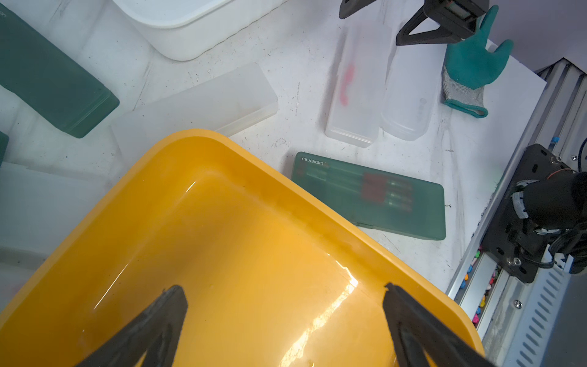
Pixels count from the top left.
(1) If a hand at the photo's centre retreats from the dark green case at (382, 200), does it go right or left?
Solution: left
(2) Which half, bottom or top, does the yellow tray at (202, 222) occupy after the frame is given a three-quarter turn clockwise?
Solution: bottom
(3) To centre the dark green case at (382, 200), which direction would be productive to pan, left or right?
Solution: right
